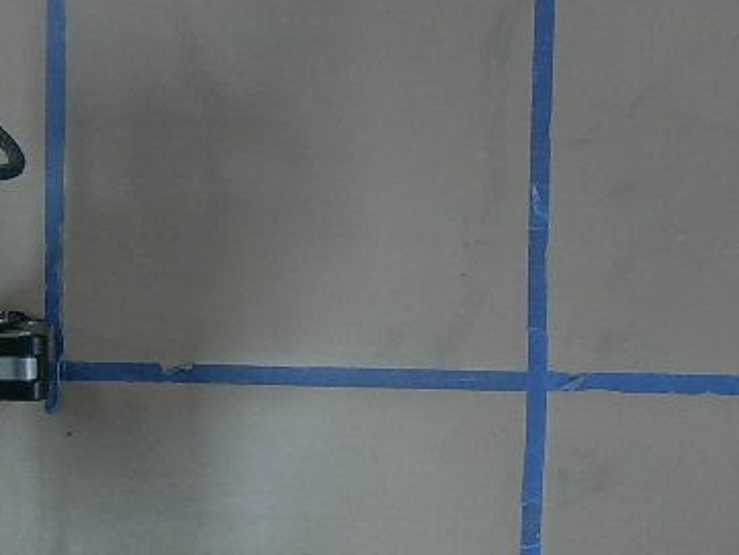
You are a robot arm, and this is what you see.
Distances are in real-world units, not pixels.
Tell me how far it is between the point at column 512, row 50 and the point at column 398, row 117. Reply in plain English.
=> It comes to 0.066 metres.
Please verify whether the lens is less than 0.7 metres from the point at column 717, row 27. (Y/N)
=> Y
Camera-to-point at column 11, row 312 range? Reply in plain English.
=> That's 0.500 metres.
